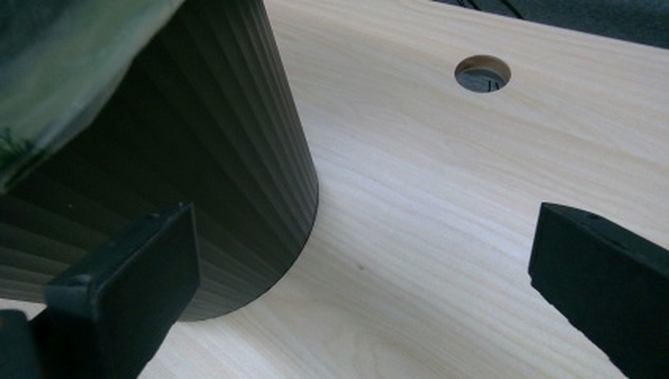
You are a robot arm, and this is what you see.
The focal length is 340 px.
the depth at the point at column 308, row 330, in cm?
23.8 cm or so.
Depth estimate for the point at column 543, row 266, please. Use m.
Depth: 0.086 m.
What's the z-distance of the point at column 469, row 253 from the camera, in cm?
The point at column 469, row 253 sits about 24.4 cm away.
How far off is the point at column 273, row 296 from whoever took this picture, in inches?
About 10.0 in from the camera.
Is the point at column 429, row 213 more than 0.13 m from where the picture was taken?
Yes
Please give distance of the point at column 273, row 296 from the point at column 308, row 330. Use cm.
Around 3.7 cm, point to point.
